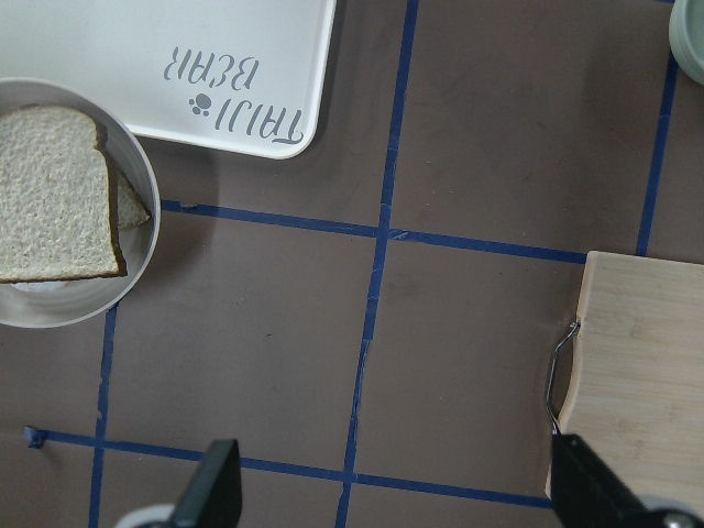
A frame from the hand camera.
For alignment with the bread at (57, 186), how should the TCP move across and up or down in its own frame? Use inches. left 9.4 inches and up 3.6 inches
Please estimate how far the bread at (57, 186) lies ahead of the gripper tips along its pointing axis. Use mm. around 238 millimetres
